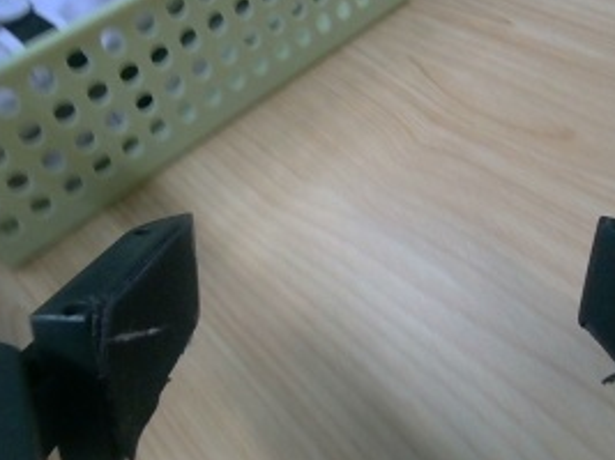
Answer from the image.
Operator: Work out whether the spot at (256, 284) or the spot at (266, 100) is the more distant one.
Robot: spot at (266, 100)
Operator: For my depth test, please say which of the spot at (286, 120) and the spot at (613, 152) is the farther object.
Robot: spot at (286, 120)
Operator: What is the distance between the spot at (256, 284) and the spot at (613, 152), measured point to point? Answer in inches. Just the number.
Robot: 6.3
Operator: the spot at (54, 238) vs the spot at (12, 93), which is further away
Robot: spot at (54, 238)
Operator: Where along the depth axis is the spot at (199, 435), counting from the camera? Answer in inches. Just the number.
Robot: 6.7
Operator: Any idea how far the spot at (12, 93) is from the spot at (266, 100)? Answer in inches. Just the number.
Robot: 4.7
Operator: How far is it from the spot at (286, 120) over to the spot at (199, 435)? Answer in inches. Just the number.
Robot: 6.1
